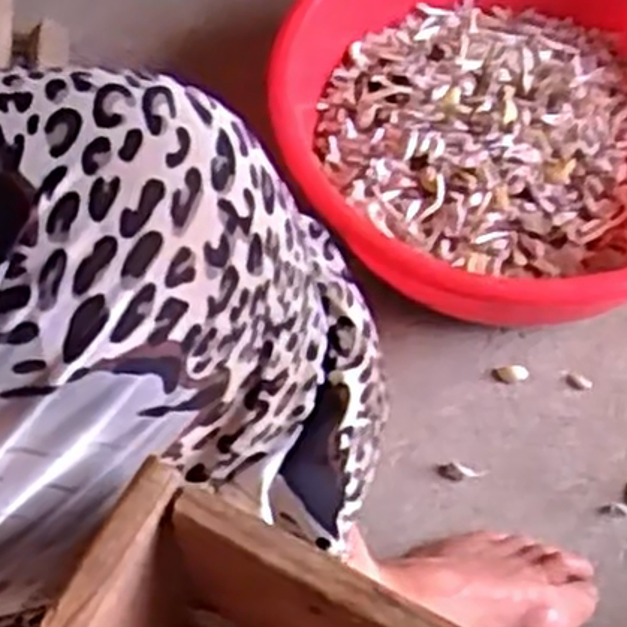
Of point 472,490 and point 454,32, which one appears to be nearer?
point 472,490

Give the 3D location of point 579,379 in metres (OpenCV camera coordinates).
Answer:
(0.202, 0.050, 0.811)

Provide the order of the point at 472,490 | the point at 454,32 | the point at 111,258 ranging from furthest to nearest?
the point at 454,32 > the point at 472,490 > the point at 111,258

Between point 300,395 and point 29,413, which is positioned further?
point 300,395

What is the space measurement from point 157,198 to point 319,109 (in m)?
0.627

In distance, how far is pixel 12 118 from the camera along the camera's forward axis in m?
0.270

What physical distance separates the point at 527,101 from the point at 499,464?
11.57 inches

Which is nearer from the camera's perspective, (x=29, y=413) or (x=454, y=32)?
(x=29, y=413)

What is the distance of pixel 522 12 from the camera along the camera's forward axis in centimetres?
93.7

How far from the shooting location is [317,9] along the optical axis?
0.868 meters

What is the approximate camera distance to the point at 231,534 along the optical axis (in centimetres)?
28.4

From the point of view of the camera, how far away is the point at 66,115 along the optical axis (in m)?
0.271

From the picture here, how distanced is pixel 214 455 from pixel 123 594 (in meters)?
0.056

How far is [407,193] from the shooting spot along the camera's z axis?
826 mm

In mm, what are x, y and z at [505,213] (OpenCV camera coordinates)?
(146, -76, 819)

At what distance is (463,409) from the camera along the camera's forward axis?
79.6 centimetres

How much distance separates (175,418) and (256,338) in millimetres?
32

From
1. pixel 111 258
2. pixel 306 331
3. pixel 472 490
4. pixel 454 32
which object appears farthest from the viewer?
pixel 454 32

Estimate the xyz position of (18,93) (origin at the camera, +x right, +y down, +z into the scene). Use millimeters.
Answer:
(-76, -56, 275)

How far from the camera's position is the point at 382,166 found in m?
0.832

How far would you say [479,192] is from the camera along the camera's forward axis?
2.685 ft

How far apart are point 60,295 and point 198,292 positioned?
0.036 meters
